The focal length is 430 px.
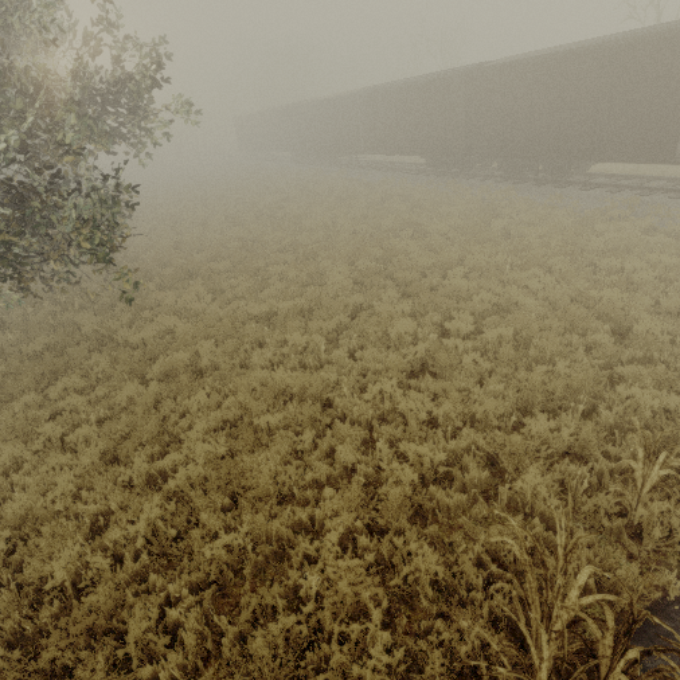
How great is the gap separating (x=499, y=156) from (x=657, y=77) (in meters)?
6.37

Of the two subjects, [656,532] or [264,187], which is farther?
[264,187]

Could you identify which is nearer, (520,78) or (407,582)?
(407,582)

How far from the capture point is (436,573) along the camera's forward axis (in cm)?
494

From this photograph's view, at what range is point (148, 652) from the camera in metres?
4.49

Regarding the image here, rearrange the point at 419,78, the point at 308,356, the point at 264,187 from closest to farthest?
the point at 308,356 < the point at 419,78 < the point at 264,187

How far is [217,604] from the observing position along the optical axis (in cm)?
501

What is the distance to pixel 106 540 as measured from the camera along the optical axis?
547cm

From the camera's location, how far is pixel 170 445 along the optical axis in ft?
24.0

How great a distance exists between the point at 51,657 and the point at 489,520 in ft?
16.2

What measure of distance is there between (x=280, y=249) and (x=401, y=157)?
1921 cm

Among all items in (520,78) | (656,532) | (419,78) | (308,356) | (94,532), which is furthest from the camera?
(419,78)

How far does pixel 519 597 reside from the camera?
4.73 meters

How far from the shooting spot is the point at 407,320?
30.1ft

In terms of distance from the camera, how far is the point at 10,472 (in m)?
6.72

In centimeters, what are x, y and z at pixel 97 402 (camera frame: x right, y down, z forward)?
(-471, 119, 822)

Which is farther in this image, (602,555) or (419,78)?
(419,78)

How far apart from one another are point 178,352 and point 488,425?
255 inches

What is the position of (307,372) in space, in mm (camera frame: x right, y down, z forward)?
(-623, 580, 7952)

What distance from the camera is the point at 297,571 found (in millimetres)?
4927

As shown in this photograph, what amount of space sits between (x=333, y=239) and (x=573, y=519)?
500 inches

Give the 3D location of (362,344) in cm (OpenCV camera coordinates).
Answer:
(46, 7, 932)

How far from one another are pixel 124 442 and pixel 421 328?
6067 mm
